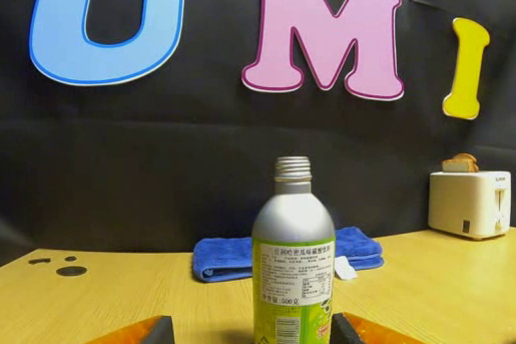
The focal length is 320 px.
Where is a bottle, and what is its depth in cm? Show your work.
Location: (294, 230)
Edge pixels: (252, 265), (334, 265)
Size in the image = 334 - 252 = 82 px
Actual size: about 5.8 cm
Distance from the camera = focal length * actual size / size in the image = 320 * 5.8 / 82 = 22.6 cm
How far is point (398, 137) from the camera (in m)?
0.65
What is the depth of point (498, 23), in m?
0.64
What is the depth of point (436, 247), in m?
0.58
